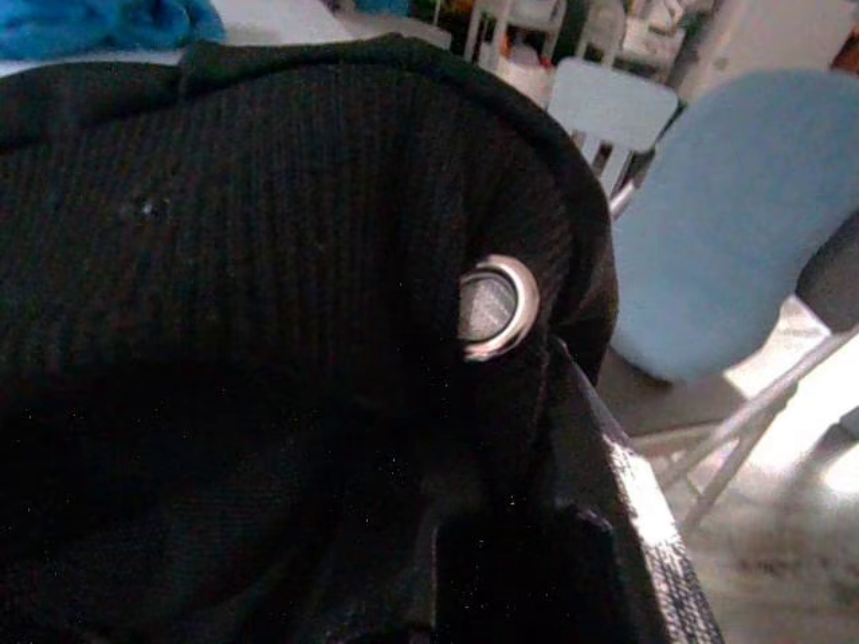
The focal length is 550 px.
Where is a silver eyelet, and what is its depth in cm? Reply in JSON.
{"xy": [499, 294], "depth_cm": 6.5}
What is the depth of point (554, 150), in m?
0.070
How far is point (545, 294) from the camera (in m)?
0.066
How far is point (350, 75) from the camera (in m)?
0.064
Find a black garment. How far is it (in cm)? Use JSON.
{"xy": [258, 450], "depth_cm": 7.1}
